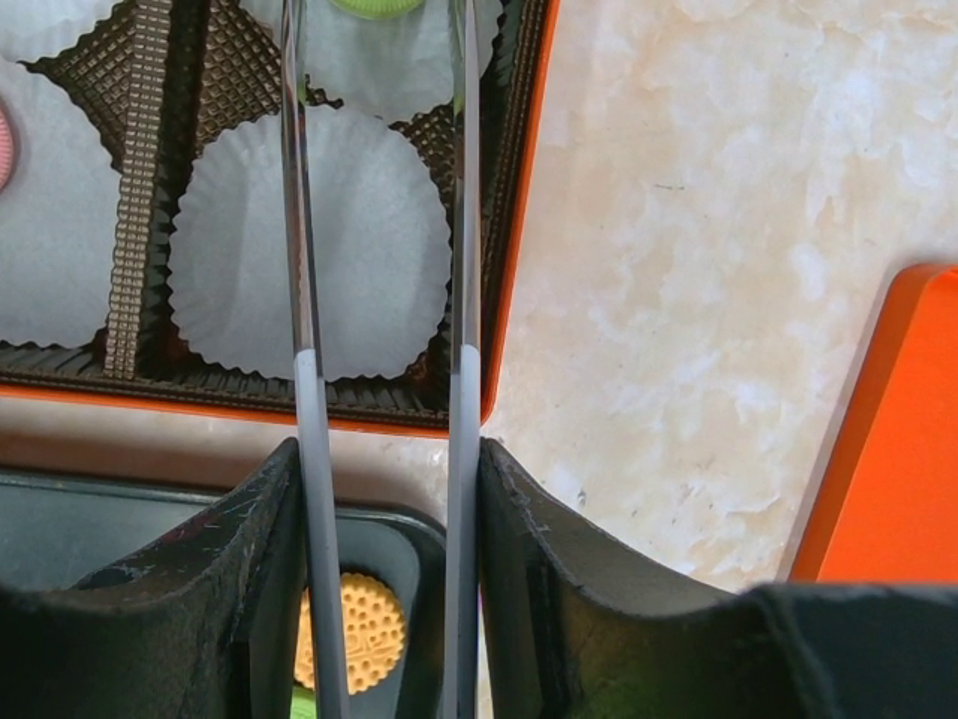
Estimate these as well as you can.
Q1. If the photo were mistakenly rotated 180 degrees and then flipped left-to-right, which side of centre would the orange compartmented box at pixel (930,505) be on, left or right?
[A] left [B] right
A1. B

Q2. Trimming one side off the image so that the orange compartmented box at pixel (930,505) stays in, which side goes, the left or right?
[A] right [B] left
A2. B

